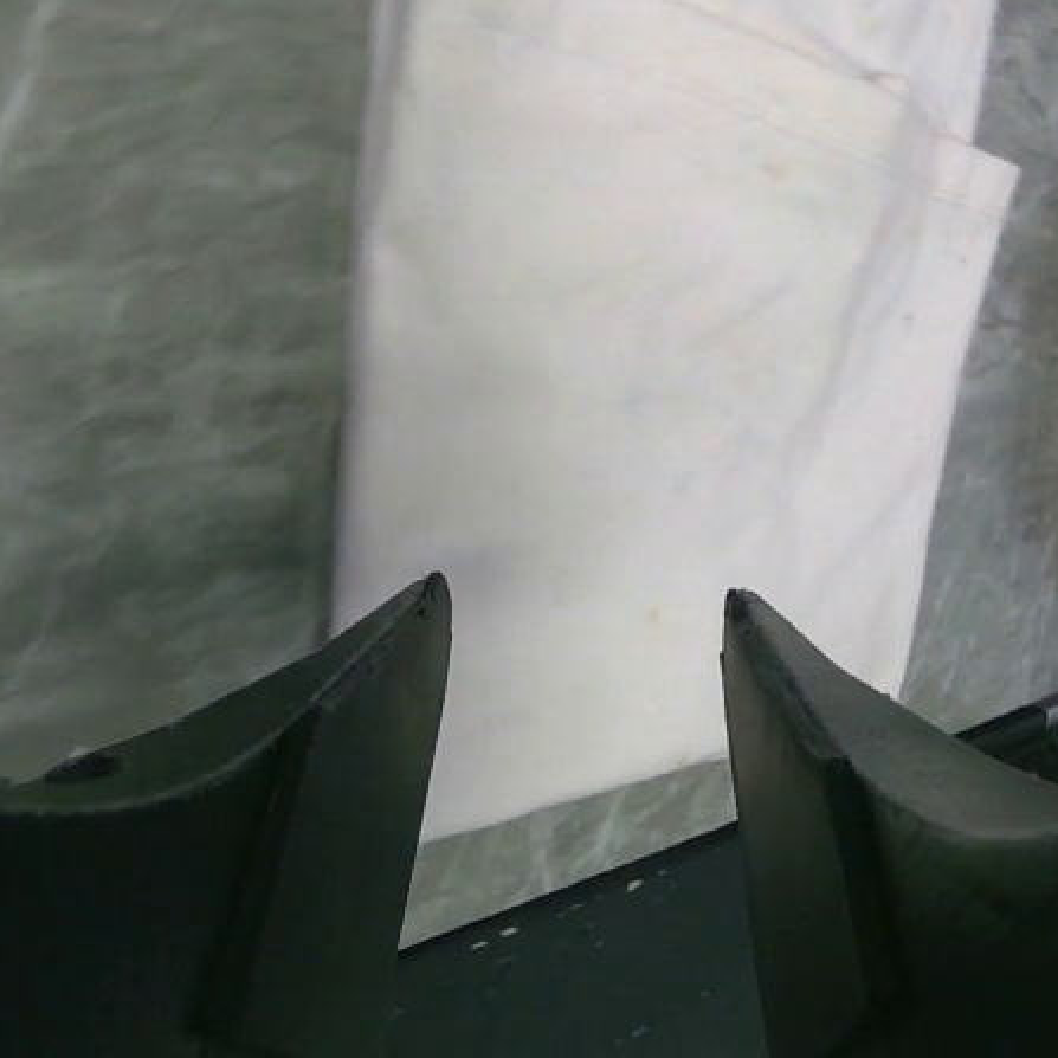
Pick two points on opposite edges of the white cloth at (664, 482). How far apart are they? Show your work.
Real span ≈ 22.3 cm
Endpoints: (640, 778), (704, 9)
Span in pixels = sqrt((704 - 640)^2 + (778 - 9)^2) = 772 px
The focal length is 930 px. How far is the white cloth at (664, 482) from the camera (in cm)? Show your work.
Distance from the camera = focal length * real span / span in pixels = 930 * 22.3 / 772 = 26.9 cm
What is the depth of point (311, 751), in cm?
8.5
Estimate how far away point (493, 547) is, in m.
0.240
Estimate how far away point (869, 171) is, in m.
0.288
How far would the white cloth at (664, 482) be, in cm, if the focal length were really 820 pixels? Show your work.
Distance from the camera = focal length * real span / span in pixels = 820 * 22.3 / 772 = 23.7 cm
